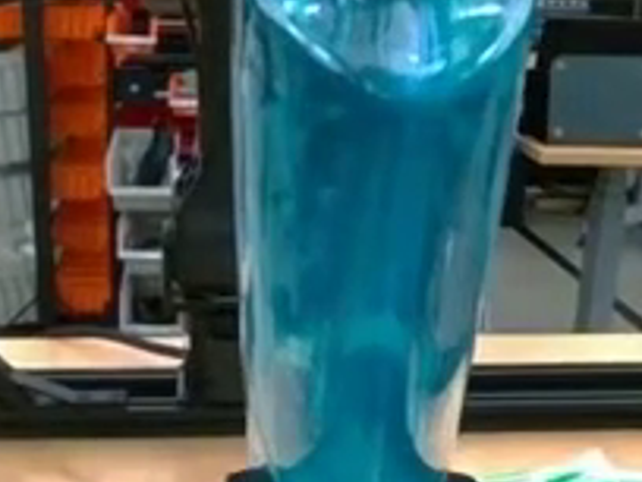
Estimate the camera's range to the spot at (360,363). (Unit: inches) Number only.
3.4
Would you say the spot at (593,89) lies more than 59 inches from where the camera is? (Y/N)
Y.
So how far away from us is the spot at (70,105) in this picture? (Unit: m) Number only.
2.548
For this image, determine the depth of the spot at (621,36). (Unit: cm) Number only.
234.6
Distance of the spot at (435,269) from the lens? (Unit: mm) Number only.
83
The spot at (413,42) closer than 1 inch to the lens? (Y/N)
N.
